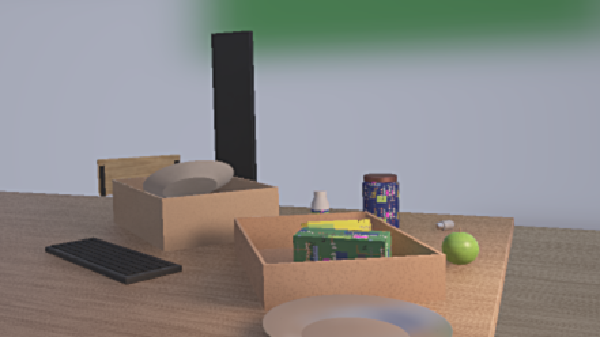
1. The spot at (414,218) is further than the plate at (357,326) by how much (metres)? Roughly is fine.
about 0.8 m
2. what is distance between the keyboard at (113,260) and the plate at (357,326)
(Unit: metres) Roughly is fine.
about 0.6 m
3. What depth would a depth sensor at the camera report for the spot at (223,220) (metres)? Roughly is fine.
about 1.5 m
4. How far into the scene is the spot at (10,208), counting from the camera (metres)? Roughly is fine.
about 2.0 m
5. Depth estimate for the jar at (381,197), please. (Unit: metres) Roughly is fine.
about 1.6 m
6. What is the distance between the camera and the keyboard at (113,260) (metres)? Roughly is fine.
about 1.3 m
